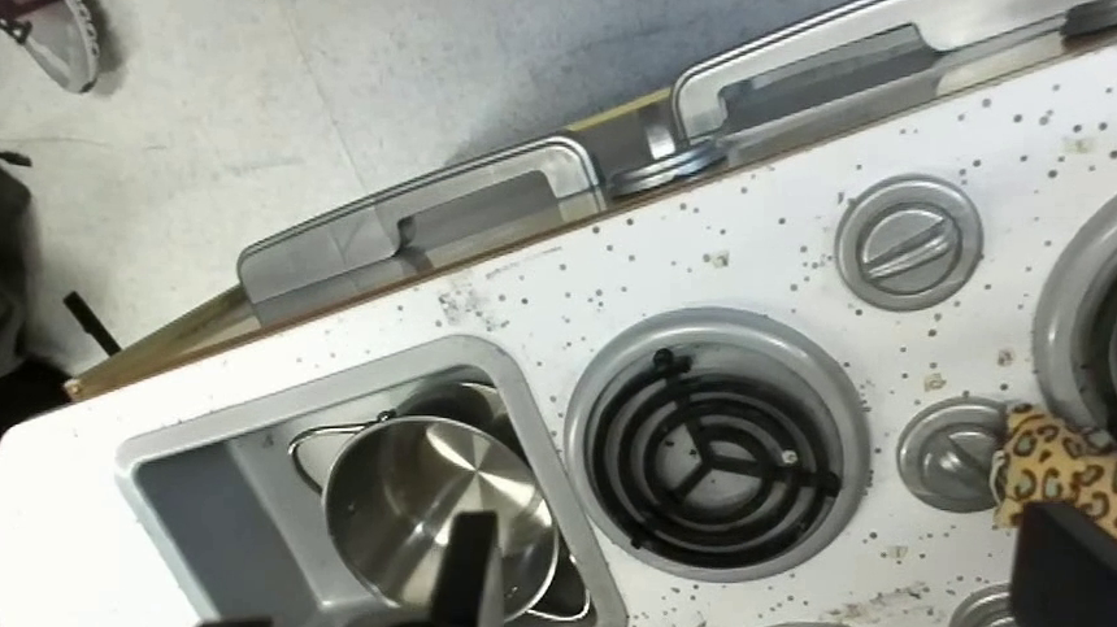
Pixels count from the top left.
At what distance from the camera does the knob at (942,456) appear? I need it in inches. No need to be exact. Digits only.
16
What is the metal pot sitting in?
The grey sink basin
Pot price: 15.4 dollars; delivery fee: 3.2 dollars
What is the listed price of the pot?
15.4 dollars
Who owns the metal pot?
The photo can't tell
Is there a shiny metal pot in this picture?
Yes, there is a shiny metal pot.
